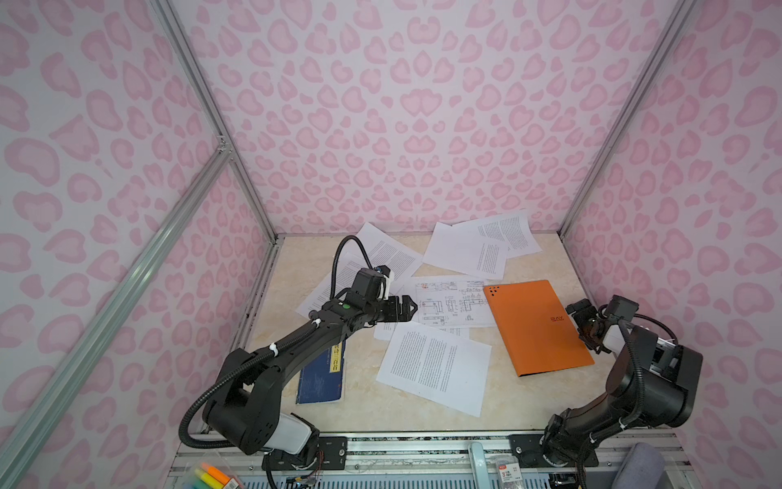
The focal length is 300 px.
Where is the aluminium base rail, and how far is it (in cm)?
(473, 454), 70.7 cm
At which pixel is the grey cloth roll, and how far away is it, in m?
(642, 467), 0.695 m
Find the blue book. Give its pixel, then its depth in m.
(321, 382), 0.854 m
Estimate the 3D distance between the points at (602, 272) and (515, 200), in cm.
39.0
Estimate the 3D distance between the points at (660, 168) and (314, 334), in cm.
96.0
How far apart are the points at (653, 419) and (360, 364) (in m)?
0.665
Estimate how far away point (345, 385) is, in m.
0.855
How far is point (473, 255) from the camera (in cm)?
116.0
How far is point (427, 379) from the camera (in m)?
0.868
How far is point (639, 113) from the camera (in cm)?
86.5
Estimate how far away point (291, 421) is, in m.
0.575
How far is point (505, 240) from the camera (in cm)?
121.5
